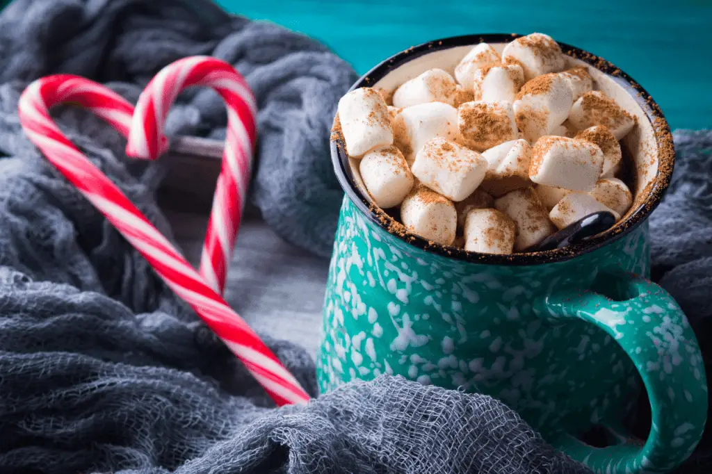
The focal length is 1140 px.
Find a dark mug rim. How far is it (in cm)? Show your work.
Pixel: (530, 256)
Endpoints: (331, 150), (673, 165)
Apparent span = √((673 − 331)² + (165 − 150)²) = 342 px
Actual span ≈ 8.5 cm
Depth = focal length × actual span / apparent span = 1140 × 8.5 / 342 = 28.3 cm
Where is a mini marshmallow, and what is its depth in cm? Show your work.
Pixel: (449, 169)
Endpoints: (415, 157), (482, 179)
Apparent span = √((482 − 415)² + (179 − 157)²) = 71 px
Actual span ≈ 1.7 cm
Depth = focal length × actual span / apparent span = 1140 × 1.7 / 71 = 27.3 cm
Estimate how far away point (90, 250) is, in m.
0.406
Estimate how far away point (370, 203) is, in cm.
27.7
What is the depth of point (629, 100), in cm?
30.0
